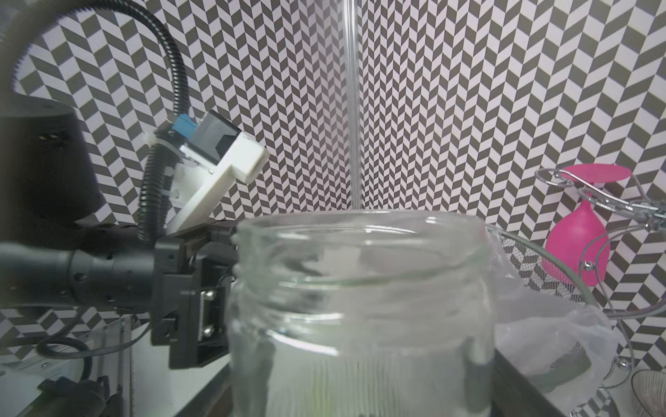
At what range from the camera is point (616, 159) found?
0.356 meters

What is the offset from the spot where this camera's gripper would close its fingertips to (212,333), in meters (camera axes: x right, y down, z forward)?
(-0.080, 0.018, 0.048)

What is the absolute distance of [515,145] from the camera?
0.454m

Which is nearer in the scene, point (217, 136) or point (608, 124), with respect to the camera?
point (217, 136)

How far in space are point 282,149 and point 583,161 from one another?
2.155 feet

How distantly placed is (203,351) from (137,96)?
0.541 meters

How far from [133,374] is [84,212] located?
0.441 meters

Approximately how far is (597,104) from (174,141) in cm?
55.9

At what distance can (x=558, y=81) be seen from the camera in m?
0.387

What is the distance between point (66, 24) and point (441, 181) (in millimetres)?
776

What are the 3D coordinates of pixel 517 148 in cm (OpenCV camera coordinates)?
(34.4, -11.8, 45.3)

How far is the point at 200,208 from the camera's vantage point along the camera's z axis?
17.5 centimetres

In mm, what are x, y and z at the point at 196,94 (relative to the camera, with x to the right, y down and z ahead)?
(-323, -249, 521)

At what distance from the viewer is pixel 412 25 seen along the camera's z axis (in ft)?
1.817

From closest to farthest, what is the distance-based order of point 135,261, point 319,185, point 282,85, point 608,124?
1. point 135,261
2. point 608,124
3. point 282,85
4. point 319,185

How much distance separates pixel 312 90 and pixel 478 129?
459mm

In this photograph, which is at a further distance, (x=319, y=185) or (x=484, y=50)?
(x=319, y=185)

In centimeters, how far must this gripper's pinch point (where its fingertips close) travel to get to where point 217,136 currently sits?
15.6

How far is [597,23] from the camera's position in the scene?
0.341 meters

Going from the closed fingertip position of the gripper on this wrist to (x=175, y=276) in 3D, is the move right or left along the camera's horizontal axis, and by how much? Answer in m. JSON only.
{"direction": "left", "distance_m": 0.099}

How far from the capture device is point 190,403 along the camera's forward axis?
0.228 feet

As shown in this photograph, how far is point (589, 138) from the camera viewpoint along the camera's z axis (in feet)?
1.225

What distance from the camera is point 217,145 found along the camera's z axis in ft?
0.555

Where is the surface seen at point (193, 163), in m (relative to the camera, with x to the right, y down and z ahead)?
(-0.108, -0.034, 0.171)

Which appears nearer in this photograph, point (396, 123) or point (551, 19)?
point (551, 19)

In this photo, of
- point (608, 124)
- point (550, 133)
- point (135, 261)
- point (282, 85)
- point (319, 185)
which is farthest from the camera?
point (319, 185)

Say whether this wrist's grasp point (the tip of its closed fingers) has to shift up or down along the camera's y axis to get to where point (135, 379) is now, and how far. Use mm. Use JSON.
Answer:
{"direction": "down", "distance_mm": 232}
